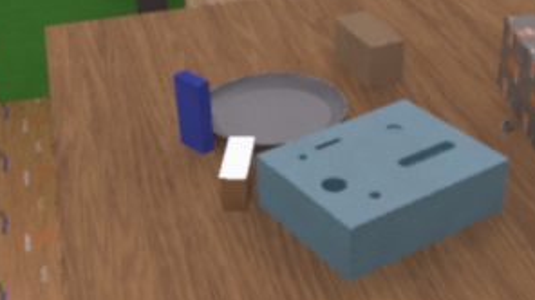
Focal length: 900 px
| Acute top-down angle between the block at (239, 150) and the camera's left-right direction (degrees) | 84 |
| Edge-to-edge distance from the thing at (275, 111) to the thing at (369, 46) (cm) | 4.1 |
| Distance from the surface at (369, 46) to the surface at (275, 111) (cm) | 12.6 |
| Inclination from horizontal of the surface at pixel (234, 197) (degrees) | 90 |
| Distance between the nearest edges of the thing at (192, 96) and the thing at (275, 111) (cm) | 1.0 |
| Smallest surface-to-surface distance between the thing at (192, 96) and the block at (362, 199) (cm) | 10.6 |
